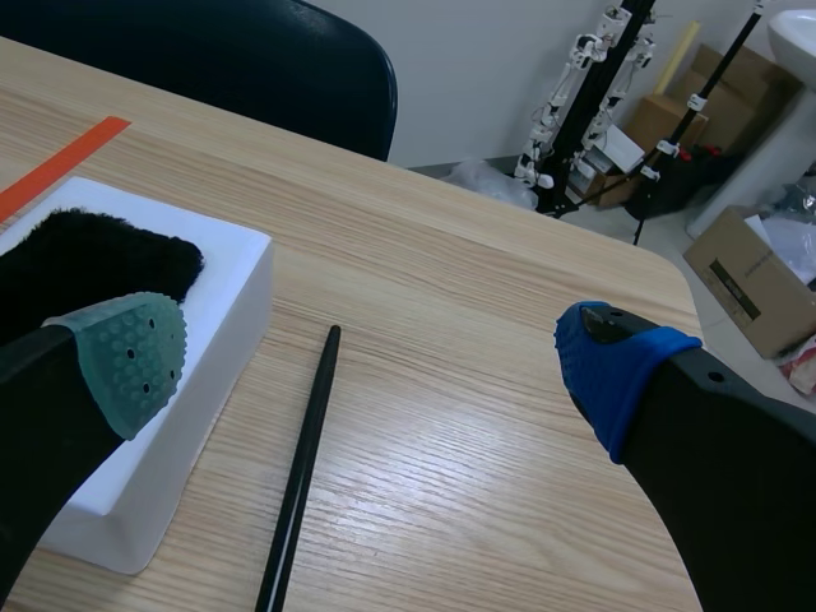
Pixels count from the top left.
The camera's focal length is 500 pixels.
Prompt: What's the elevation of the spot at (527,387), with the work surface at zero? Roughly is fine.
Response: It's 0 cm up.

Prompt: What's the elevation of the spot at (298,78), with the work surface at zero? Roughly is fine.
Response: It's 3 cm up.

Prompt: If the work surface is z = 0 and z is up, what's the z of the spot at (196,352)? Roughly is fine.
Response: It's 8 cm up.

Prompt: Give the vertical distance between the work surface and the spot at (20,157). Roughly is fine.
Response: It's 0 cm up.

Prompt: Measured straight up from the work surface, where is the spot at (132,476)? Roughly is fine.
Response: It's 8 cm up.

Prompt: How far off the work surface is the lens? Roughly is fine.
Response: The camera is at 27 cm.

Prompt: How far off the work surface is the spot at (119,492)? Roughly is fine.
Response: Its height is 8 cm.

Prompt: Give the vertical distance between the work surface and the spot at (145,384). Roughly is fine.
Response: It's 18 cm up.

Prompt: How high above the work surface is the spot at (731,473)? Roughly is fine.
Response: It's 22 cm up.

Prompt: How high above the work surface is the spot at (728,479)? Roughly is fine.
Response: Its height is 22 cm.

